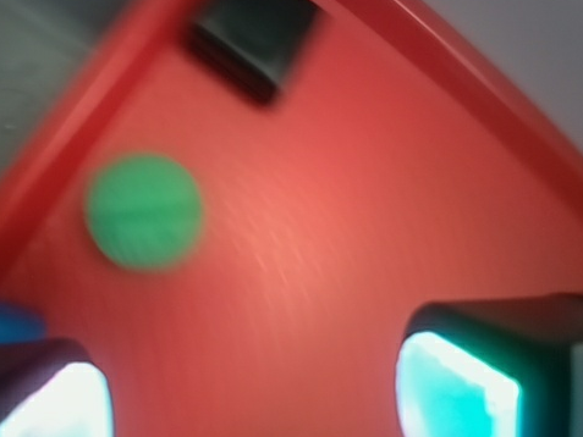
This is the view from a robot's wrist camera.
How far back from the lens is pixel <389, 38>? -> around 207 millimetres
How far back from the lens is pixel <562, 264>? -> around 230 millimetres
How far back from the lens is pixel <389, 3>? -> around 198 millimetres
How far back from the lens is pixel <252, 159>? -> around 182 millimetres
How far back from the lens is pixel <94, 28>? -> around 168 millimetres
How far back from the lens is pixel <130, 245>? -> around 130 millimetres
